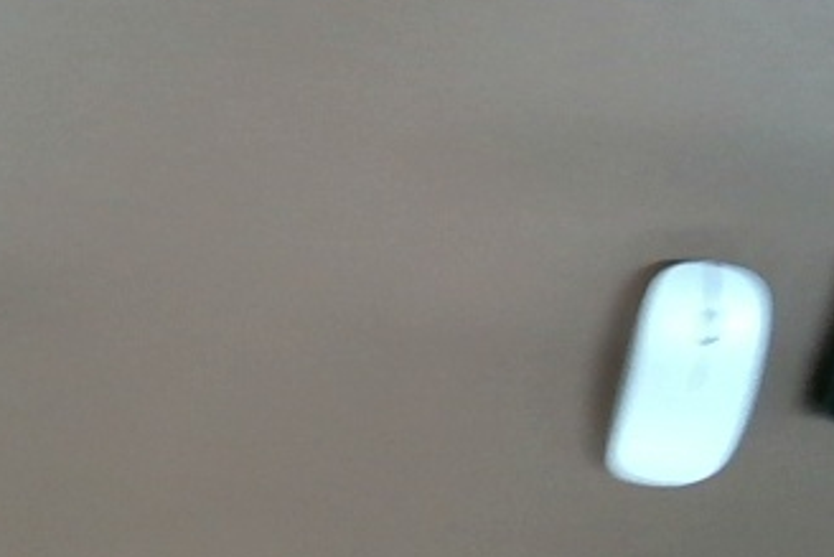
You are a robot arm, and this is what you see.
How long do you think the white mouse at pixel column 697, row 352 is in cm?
11.1 centimeters
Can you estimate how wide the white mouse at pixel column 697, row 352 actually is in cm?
6.0 centimeters
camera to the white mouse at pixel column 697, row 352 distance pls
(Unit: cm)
44.6 centimeters
